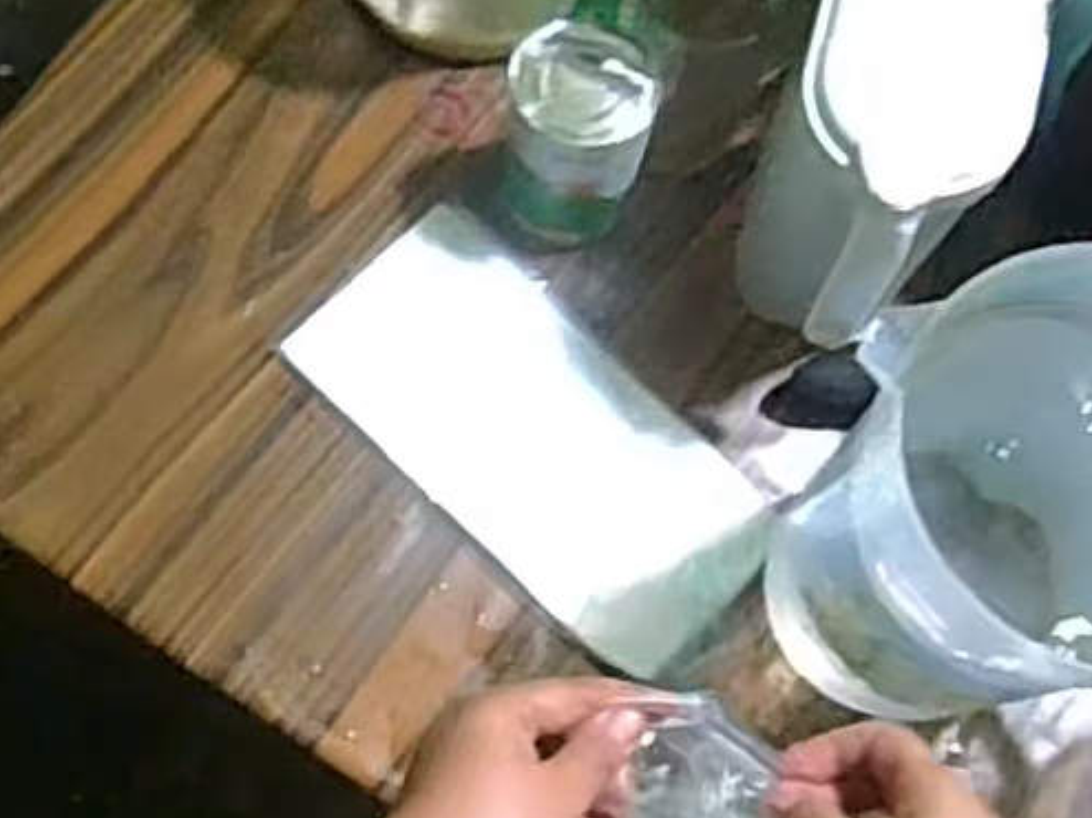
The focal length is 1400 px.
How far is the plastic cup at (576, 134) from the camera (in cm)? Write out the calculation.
Opposite edges: (587, 23), (559, 251)
Actual size ≈ 12.2 cm
Size in pixels = √((587 − 559)² + (251 − 23)²) = 230 px
Depth = focal length × actual size ÷ size in pixels = 1400 × 12.2 ÷ 230 = 74.3 cm
